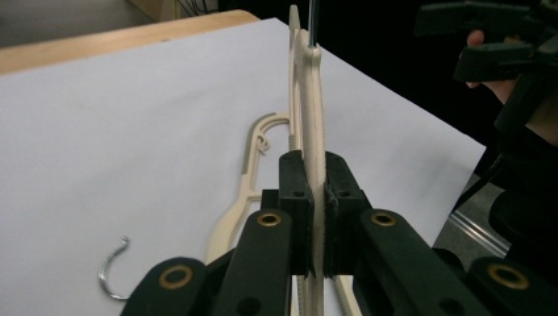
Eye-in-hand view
The image puts pixel (173, 220) at a depth of 26.9 centimetres.
Pixel (311, 104) has a depth from the camera of 8.9 centimetres.
The range from the camera to pixel (26, 261) is 22.0 centimetres.
The scene depth at pixel (119, 290) is 22.1 centimetres.
Pixel (307, 250) lies at roughly 8.1 centimetres from the camera.
Along the camera's viewing axis, pixel (283, 69) is 49.6 centimetres out.
